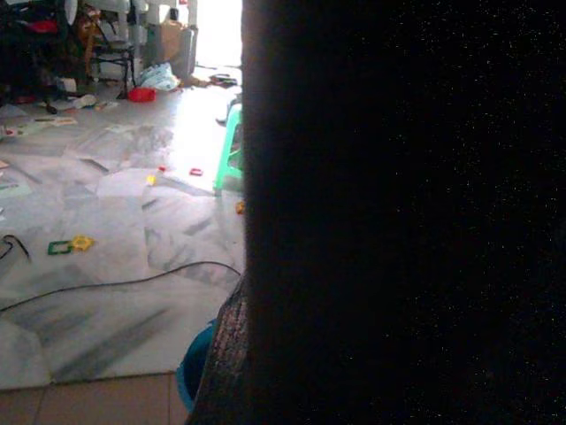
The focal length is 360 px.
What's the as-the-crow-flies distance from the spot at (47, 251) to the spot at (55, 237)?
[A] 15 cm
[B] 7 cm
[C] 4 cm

B

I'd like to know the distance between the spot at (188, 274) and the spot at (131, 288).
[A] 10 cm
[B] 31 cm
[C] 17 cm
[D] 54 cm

C

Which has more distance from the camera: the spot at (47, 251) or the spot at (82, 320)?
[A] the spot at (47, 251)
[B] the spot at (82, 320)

A

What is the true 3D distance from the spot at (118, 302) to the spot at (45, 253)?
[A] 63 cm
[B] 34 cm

B

